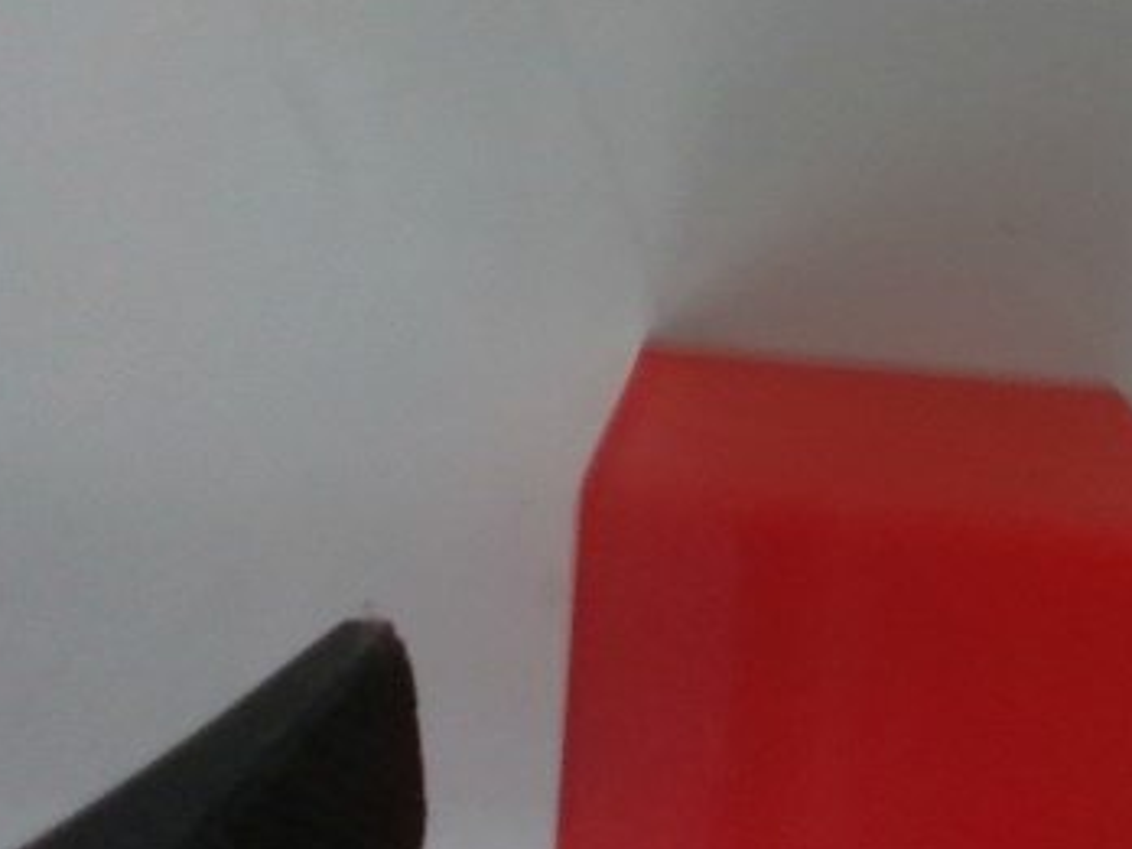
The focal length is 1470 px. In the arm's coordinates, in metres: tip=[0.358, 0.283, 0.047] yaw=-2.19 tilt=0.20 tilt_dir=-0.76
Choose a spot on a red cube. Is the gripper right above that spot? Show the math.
Red cube: at (899, 639)
Going straight down, the gripper lands at: (850, 765)
Gap right in the image ≈ 0.003 m
Gap up in the image ≈ 0.011 m
Image right, in the arm's axes = (cos(yaw), sin(yaw)) = (cos(-2.19), sin(-2.19)) = (-0.580, -0.814)
Image up, in the arm's axes = (-sin(yaw), cos(yaw)) = (0.814, -0.580)
Move = gap right * image right + gap up * image up = 0.003 * (-0.580, -0.814) + 0.011 * (0.814, -0.580) = (0.007, -0.009) m
New position = tip + move = (0.358, 0.283) + (0.007, -0.009) = (0.365, 0.274) m
Length of the move = sqrt(0.007^2 + (-0.009)^2) = 0.011 m
Lined up (within 0.02 m)? 0.011 < 0.02, so yes
